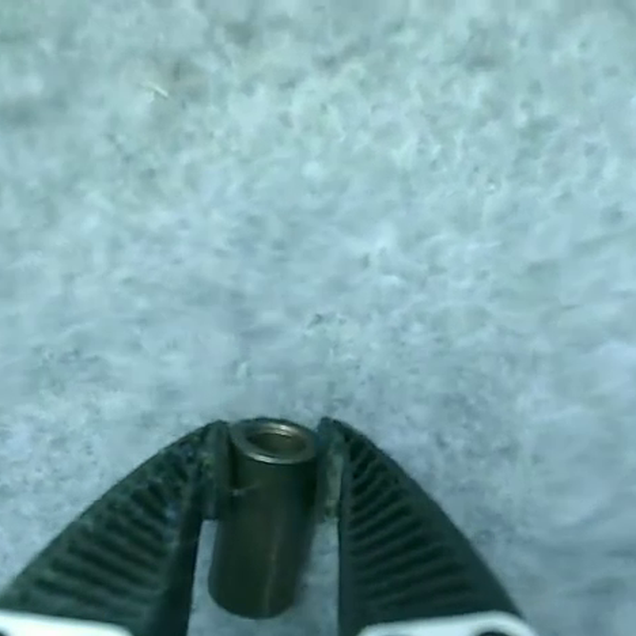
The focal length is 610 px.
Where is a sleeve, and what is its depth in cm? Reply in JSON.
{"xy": [261, 545], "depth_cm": 10.9}
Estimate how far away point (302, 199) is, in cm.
10.7
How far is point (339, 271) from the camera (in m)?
0.109
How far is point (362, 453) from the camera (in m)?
0.110
